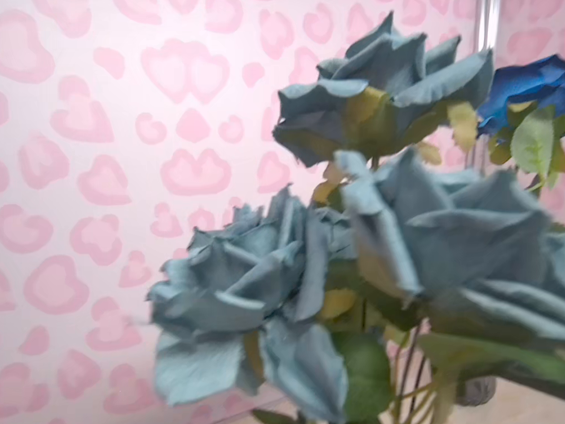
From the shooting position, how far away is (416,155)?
105 millimetres

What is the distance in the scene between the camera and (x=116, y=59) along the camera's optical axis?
1.660 ft

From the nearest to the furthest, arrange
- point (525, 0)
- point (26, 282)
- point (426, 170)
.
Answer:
point (426, 170) → point (26, 282) → point (525, 0)

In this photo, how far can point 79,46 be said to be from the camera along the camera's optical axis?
48.6 centimetres

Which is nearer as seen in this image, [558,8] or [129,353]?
[129,353]

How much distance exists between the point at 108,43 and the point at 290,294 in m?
0.49

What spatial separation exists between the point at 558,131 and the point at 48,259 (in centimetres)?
54.0

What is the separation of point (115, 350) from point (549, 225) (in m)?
0.55

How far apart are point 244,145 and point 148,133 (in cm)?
13.9

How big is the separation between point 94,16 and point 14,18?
3.25 inches

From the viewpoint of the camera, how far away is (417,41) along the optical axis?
0.472 feet

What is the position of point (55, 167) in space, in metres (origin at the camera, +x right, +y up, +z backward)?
(-0.280, 0.048, -0.477)

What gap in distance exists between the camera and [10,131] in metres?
0.46

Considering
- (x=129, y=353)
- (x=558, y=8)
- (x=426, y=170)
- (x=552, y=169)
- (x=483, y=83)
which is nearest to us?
(x=426, y=170)

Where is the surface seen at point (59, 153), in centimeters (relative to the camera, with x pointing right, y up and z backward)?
(-27.4, 6.4, -47.9)

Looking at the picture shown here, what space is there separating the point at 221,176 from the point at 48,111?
0.736 feet

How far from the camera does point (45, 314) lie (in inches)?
18.68

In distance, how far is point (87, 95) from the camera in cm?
49.2

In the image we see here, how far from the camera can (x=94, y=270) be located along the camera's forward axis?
1.639ft

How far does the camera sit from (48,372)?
0.48 meters

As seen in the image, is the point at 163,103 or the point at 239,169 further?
the point at 239,169

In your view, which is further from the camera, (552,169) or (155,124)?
(155,124)

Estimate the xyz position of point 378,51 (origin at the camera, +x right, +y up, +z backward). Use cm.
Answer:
(3.6, 5.5, -14.5)
